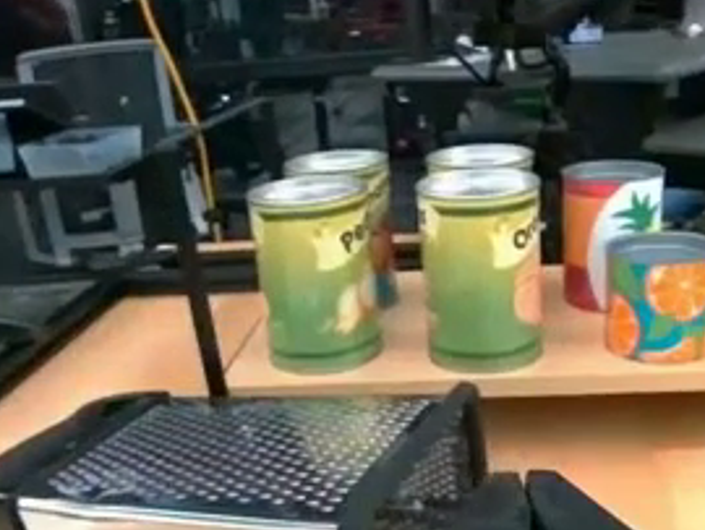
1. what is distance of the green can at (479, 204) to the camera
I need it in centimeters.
42.3
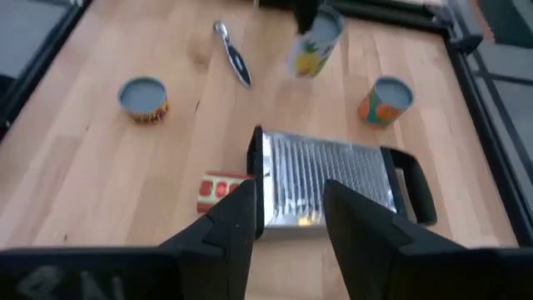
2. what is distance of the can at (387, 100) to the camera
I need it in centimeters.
40.2
